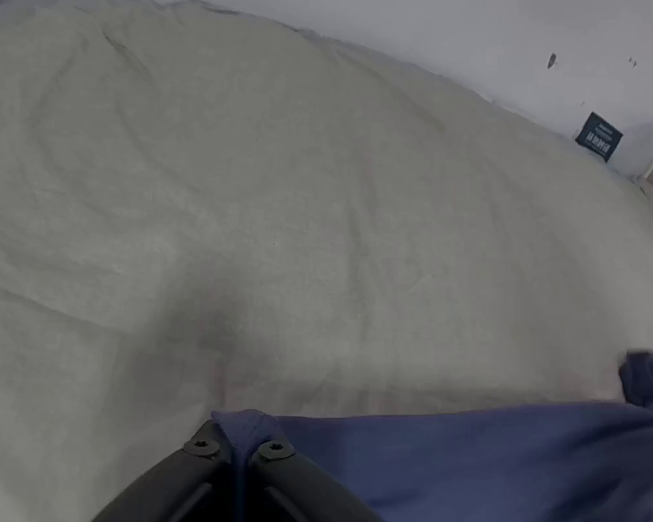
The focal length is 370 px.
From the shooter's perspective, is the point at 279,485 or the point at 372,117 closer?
the point at 279,485

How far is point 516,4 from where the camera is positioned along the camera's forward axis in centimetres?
73.2

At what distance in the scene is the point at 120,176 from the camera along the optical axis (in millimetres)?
271

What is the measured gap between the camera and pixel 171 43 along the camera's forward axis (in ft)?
1.611

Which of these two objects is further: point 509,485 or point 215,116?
point 215,116

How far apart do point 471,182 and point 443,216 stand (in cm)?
11.9

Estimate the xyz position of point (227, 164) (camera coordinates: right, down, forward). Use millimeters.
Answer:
(-89, -89, 324)

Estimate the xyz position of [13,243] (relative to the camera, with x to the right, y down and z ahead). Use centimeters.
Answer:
(-22.0, -1.3, 19.9)

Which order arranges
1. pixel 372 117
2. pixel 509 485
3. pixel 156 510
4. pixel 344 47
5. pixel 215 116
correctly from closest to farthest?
pixel 156 510, pixel 509 485, pixel 215 116, pixel 372 117, pixel 344 47

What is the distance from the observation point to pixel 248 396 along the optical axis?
20.3 centimetres

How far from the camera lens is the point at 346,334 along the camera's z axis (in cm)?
25.3

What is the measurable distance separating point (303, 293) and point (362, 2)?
820 mm

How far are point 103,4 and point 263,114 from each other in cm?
57.9

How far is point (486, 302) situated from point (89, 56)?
58.3cm

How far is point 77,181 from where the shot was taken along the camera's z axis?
25.2 cm

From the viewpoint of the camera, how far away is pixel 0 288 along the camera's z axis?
17.7cm

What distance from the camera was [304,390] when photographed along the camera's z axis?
218mm

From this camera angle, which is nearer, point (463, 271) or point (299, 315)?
point (299, 315)

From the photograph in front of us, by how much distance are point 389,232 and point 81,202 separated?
0.265 m

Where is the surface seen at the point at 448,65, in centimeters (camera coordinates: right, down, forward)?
(34.1, -50.4, 87.1)

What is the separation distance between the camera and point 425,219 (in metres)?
0.371

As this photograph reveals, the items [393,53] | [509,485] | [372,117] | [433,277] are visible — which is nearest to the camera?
[509,485]

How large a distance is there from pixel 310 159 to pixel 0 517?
0.384m
